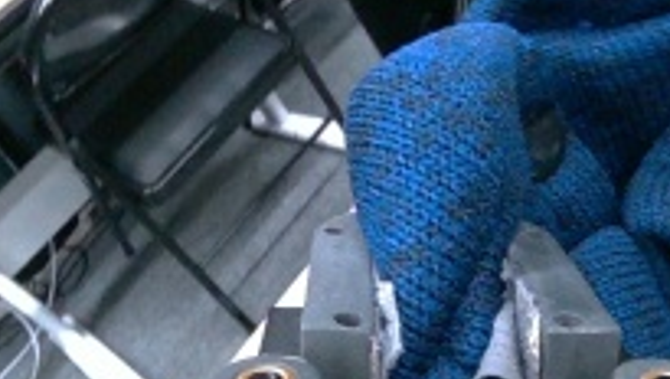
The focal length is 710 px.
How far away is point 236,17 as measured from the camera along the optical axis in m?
1.393

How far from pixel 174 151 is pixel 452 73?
115.3cm

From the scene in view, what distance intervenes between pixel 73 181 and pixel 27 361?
53.0 cm

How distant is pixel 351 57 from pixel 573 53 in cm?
203.6

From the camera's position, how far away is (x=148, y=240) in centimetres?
192.9

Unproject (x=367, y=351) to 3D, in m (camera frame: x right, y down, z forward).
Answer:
(0.004, 0.017, 0.075)

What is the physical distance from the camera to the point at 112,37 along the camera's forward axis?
1123mm

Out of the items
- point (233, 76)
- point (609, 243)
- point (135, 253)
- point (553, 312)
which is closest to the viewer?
point (553, 312)

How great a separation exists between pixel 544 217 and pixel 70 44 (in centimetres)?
104.9

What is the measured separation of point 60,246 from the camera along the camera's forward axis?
1979 mm

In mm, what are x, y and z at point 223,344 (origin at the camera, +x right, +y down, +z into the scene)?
(-235, 332, 1502)

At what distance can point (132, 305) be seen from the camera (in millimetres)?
1762

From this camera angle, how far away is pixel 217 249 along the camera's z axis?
1734 mm

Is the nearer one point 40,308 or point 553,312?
point 553,312

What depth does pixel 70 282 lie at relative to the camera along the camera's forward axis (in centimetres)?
196.1

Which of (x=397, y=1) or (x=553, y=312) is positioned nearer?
(x=553, y=312)

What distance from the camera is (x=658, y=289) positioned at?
4.10 inches

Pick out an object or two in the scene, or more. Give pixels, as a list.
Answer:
- black chair (148, 27)
